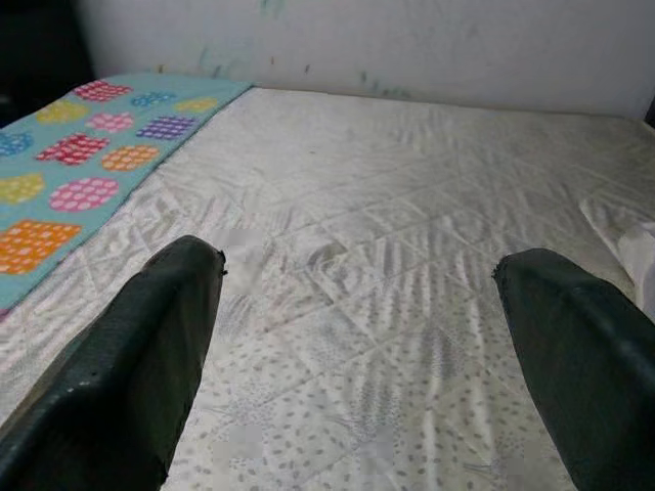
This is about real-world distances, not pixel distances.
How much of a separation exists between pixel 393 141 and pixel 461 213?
325 mm

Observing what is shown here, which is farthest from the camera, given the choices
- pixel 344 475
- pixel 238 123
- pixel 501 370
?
pixel 238 123

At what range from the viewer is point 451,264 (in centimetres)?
67.6

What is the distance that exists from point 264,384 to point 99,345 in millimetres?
466

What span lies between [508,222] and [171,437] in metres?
0.80

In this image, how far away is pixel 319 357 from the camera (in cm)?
52.8

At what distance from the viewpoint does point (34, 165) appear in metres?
0.91

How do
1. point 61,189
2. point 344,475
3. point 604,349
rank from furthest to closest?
point 61,189 > point 344,475 > point 604,349

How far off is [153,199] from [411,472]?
66.2 centimetres

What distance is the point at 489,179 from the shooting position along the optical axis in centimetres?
90.1

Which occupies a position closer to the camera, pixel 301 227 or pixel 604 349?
pixel 604 349

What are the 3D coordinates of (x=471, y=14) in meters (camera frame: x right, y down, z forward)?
(0.401, -0.630, 1.132)

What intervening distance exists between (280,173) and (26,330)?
52.9 cm

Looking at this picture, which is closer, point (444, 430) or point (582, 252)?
point (444, 430)

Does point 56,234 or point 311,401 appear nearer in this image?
point 311,401

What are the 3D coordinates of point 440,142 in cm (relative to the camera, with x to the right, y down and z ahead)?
(28.9, -25.4, 103.9)

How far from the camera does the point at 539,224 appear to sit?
773 mm

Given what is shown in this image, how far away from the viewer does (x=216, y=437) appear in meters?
0.45

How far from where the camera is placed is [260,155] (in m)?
0.96

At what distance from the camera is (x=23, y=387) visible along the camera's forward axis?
49.4cm

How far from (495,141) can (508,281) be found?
41.75 inches

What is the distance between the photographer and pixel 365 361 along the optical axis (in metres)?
0.52

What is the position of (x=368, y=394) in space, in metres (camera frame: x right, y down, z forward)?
(0.051, 0.177, 0.488)
